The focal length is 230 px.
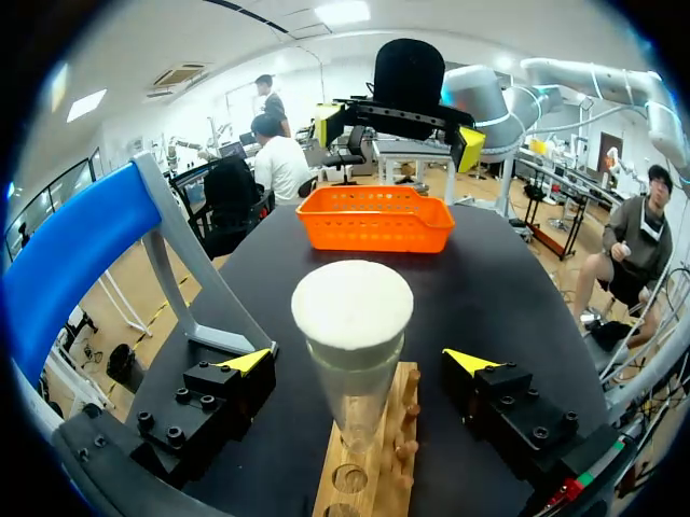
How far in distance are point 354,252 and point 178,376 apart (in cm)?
38.4

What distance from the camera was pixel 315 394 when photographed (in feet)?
0.75

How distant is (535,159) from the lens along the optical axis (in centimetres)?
318.9

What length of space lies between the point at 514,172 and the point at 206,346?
5.53 m

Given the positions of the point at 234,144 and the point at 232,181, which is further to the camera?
the point at 234,144

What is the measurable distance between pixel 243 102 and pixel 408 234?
6157 mm

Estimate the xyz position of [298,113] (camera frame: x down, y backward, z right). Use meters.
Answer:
(-3.518, -4.170, -1.298)

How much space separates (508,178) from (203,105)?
6366mm

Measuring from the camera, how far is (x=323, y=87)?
3748mm

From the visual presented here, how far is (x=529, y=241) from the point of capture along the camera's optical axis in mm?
1827

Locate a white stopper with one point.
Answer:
[353, 306]

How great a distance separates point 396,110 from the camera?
172 millimetres

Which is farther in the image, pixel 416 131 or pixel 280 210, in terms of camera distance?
pixel 280 210

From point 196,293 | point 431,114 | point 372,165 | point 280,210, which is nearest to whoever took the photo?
point 431,114

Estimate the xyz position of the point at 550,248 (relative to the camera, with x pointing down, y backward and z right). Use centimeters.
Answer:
(-21.8, -171.2, 199.5)

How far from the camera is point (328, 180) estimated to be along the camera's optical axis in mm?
3514

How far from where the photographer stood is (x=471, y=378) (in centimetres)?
6.9

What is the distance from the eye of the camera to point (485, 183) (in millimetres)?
3340
